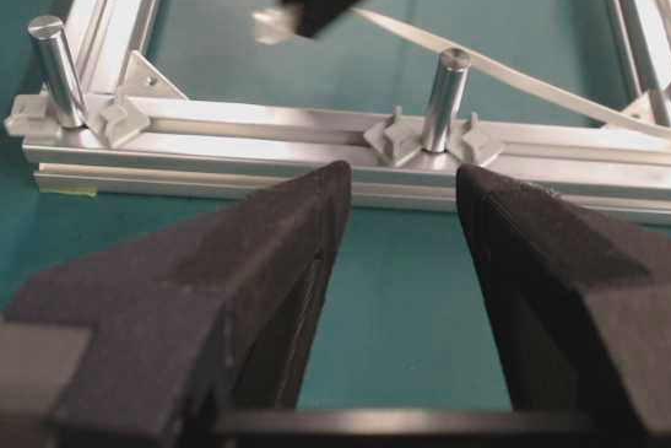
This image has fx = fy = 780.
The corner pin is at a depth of 0.286 metres.
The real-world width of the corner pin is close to 0.012 metres.
